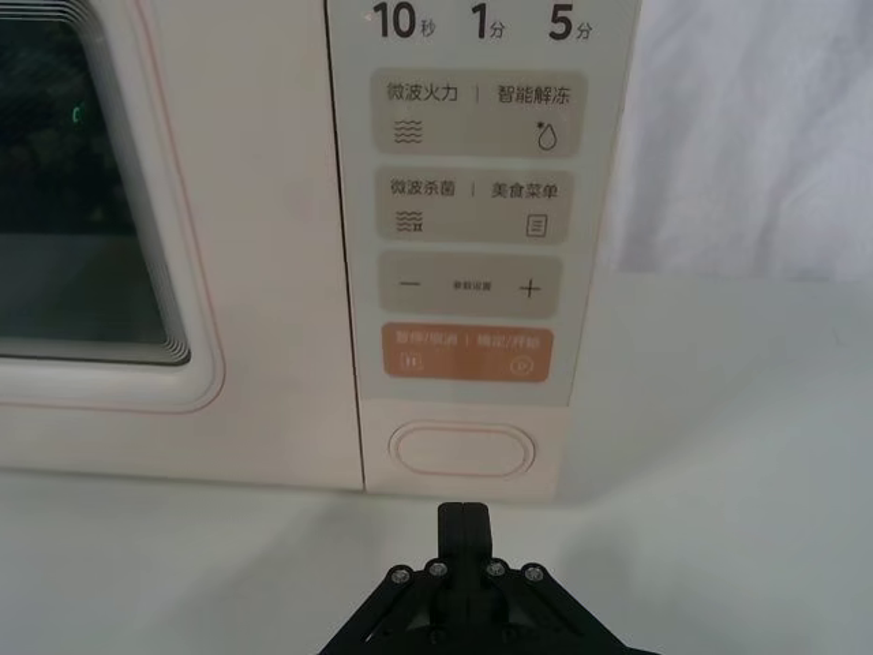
How much distance separates the camera from the button near (431, 449)? Estimated at 215 millimetres.
What is the maximum extent of the button near (431, 449)? Approximately 58 millimetres.
